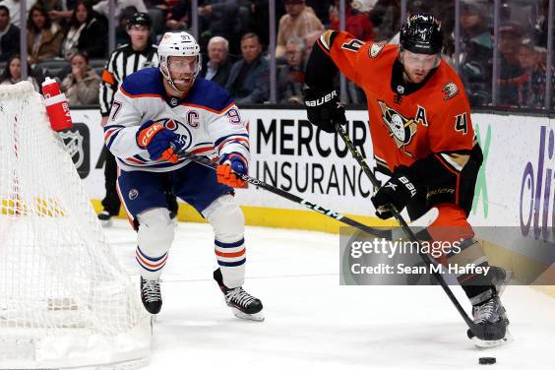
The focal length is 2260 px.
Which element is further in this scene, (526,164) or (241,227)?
(526,164)

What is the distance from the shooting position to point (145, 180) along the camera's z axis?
826 centimetres

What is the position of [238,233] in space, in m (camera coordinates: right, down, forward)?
(-0.14, 0.18, 8.40)

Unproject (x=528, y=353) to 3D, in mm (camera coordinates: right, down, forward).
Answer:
(826, 555, 7430)

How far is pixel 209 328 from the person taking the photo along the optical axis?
27.4 ft

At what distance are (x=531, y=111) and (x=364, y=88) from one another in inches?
72.4

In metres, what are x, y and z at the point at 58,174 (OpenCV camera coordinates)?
(-0.74, -0.03, 7.64)

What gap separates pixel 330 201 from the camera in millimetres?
13522

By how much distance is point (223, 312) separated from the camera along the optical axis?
8.99 meters

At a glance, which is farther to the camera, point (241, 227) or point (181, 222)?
point (181, 222)

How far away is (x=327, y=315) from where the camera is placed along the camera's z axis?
28.9ft

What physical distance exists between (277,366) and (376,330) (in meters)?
1.22

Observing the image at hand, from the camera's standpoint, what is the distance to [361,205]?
13.1 metres

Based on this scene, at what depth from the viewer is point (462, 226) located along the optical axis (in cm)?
767

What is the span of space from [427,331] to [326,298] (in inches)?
55.5

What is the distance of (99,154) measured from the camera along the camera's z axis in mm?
15372

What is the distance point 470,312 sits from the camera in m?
8.96

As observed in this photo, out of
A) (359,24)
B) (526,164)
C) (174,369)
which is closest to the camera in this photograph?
(174,369)

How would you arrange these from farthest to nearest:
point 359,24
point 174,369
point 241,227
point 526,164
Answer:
point 359,24
point 526,164
point 241,227
point 174,369

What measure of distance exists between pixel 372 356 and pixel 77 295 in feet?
3.22

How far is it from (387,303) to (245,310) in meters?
0.94

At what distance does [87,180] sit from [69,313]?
824 centimetres
